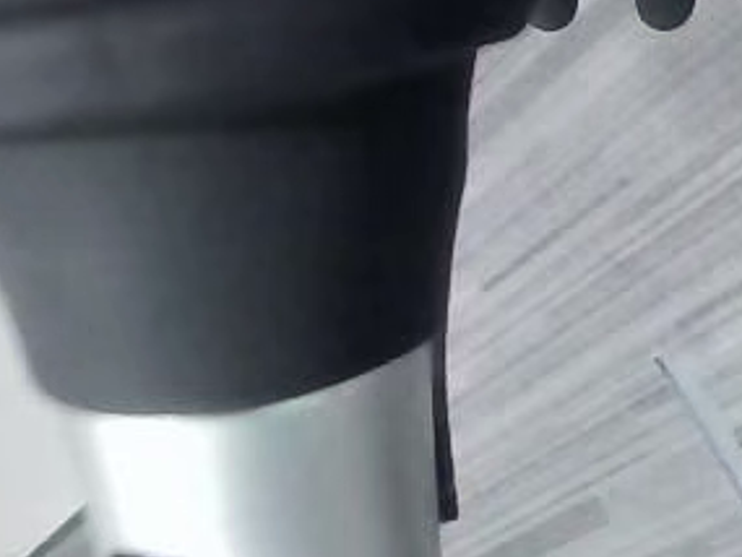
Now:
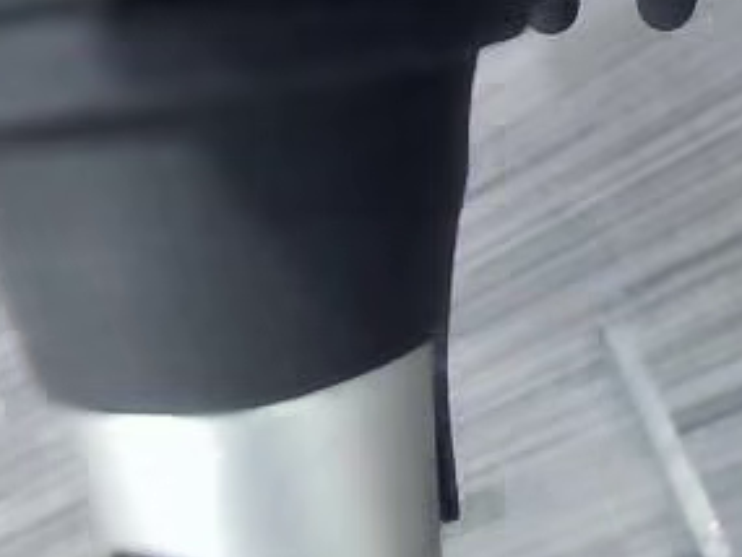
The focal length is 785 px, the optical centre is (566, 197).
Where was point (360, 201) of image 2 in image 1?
on the gripper
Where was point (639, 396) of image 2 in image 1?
[703, 416]
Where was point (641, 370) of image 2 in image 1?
[702, 393]
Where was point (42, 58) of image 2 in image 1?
on the gripper
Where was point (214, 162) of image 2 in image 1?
on the gripper
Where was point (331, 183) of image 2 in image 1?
on the gripper
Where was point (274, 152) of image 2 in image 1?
on the gripper
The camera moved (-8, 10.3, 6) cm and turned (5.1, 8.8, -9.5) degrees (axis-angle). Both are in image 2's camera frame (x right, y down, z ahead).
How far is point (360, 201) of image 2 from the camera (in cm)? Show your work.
Same point in image 1: it moves with the camera, so can't triangulate
Depth by eye ≈ 5.3 cm
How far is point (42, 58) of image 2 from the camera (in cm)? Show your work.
Same point in image 1: it moves with the camera, so can't triangulate
Depth by eye ≈ 4.5 cm
